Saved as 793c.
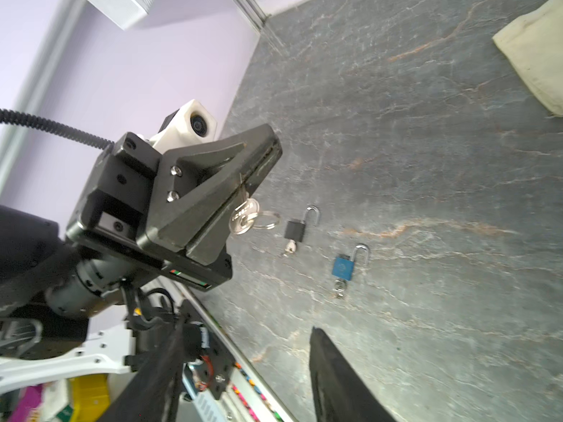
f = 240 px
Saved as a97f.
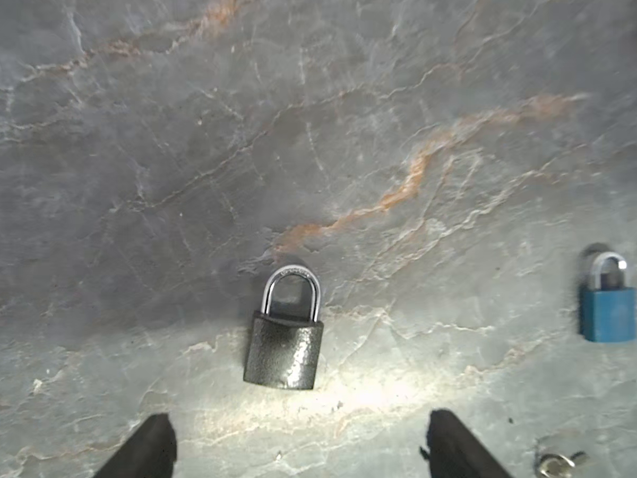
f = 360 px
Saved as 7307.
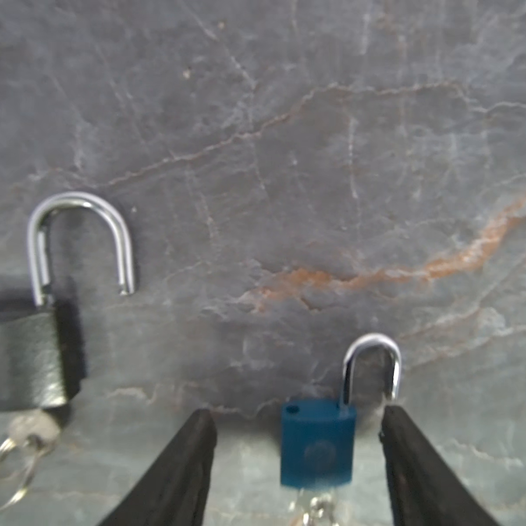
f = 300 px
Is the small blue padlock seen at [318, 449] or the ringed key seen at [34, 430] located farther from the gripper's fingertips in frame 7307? ringed key
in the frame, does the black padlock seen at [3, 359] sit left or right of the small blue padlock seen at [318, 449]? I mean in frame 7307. left
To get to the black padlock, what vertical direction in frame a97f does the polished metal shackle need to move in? down
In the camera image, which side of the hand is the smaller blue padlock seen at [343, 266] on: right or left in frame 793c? right
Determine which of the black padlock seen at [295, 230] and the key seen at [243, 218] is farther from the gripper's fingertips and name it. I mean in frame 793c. black padlock
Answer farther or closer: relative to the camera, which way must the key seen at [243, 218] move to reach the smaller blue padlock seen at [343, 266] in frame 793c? farther
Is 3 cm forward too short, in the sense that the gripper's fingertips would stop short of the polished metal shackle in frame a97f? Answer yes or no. Yes.
